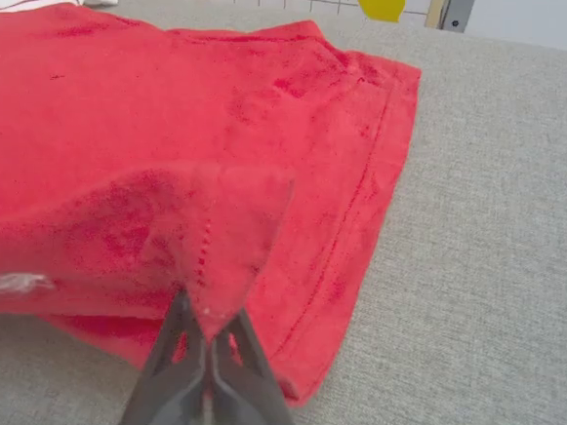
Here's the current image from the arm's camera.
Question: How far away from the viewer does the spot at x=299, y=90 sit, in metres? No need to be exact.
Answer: 0.30m

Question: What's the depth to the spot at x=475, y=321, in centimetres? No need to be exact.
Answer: 20cm

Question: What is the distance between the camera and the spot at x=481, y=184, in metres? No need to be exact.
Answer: 0.26m

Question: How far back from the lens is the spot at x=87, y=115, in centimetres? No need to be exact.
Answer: 27cm

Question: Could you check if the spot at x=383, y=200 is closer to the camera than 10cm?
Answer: nope

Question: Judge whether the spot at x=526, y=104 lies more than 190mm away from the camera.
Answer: yep

